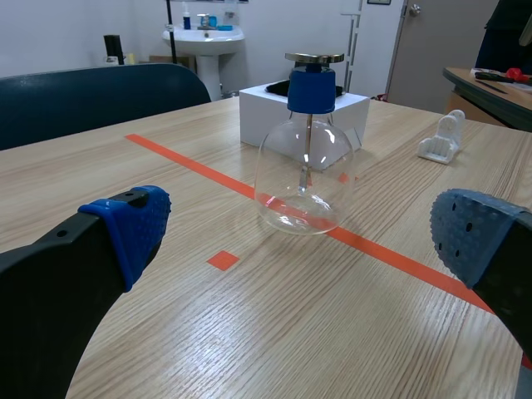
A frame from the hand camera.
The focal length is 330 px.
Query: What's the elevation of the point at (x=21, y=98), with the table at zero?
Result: 5 cm
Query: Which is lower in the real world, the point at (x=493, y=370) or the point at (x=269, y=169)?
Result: the point at (x=493, y=370)
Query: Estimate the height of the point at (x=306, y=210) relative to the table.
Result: 4 cm
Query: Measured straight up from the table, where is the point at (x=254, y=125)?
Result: 3 cm
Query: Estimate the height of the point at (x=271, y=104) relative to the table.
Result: 7 cm
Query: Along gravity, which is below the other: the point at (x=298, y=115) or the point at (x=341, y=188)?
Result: the point at (x=341, y=188)
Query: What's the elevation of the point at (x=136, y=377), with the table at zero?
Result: 0 cm
